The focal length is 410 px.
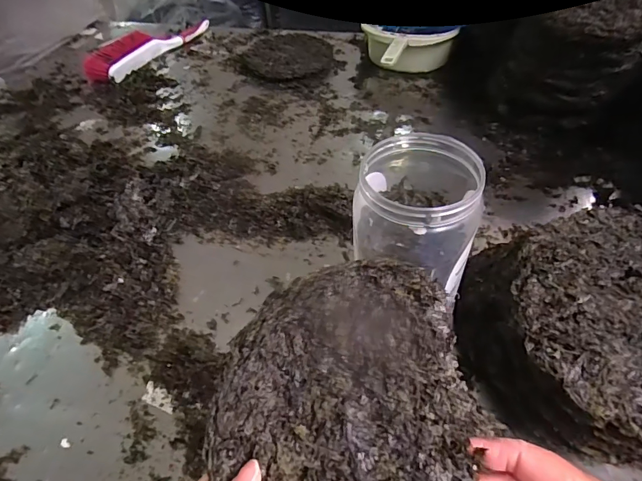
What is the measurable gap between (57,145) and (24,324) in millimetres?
407

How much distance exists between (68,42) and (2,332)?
92.6 cm

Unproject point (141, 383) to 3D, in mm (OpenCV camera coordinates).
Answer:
(-210, 167, 482)

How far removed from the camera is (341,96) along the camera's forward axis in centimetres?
86.3

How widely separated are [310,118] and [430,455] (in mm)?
692

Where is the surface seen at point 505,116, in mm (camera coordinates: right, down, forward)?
(326, -219, 729)

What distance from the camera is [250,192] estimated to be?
674 mm

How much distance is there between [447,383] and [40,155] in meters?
0.807

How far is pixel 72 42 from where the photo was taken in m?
1.131

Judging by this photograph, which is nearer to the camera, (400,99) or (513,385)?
(513,385)

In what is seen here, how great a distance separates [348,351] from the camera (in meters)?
0.253

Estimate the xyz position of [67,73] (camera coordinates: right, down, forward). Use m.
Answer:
(-0.632, -0.416, 1.031)

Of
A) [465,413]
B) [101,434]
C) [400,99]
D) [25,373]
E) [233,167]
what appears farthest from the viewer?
[400,99]

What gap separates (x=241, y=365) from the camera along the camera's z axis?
0.841 feet

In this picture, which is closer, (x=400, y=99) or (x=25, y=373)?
(x=25, y=373)

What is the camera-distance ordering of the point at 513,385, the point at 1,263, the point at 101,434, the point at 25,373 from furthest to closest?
the point at 1,263 → the point at 25,373 → the point at 101,434 → the point at 513,385

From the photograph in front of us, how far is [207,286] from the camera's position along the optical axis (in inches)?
22.31

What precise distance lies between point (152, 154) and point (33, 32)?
612mm

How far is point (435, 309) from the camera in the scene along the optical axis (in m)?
0.256

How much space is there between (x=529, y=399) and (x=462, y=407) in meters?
0.186

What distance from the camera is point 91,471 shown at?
422mm

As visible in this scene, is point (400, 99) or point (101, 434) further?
point (400, 99)

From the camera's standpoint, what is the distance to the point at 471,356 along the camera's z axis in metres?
0.463
